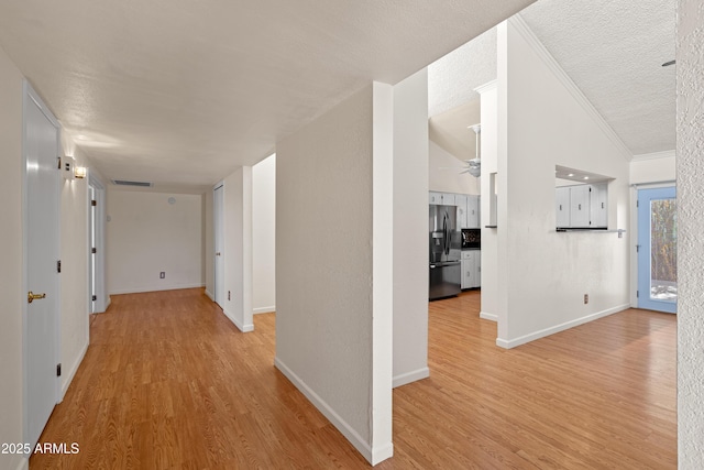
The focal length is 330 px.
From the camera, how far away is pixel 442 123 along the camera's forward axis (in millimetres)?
7402

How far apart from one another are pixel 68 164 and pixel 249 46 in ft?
7.60

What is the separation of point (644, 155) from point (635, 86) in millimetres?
1669

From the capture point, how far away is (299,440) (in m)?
2.06

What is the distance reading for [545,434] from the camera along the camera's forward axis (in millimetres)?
2107

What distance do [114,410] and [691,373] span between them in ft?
10.5

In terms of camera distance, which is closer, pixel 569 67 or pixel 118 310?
pixel 569 67

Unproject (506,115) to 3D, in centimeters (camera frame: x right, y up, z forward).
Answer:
(173, 134, 368)

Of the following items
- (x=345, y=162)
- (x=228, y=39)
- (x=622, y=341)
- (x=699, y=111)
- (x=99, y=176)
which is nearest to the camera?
(x=699, y=111)

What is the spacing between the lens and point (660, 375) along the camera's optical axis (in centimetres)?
297

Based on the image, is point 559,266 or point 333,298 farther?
point 559,266

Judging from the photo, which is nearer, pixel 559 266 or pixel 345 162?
pixel 345 162

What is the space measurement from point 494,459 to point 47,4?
2972 mm

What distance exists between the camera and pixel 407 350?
113 inches

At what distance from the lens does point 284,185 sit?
3.04 meters

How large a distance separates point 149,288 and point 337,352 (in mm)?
6669

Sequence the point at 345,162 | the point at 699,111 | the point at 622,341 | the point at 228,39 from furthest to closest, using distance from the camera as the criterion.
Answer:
the point at 622,341
the point at 345,162
the point at 228,39
the point at 699,111

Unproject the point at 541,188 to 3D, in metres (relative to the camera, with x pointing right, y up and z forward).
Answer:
(2.34, 0.57, 4.05)

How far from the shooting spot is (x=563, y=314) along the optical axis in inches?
171

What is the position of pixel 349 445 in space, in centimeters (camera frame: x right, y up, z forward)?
(-2, -129, 202)

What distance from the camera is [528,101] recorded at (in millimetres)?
3928

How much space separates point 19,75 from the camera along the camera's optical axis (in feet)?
5.82

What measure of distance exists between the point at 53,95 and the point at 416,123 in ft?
8.48
